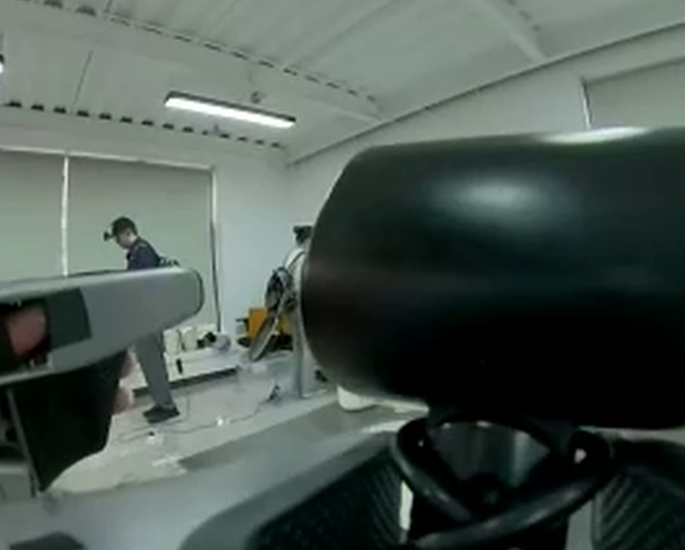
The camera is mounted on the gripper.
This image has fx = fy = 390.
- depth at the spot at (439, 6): 2.29m.
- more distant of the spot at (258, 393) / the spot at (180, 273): The spot at (258, 393).
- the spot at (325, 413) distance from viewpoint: 0.87m.
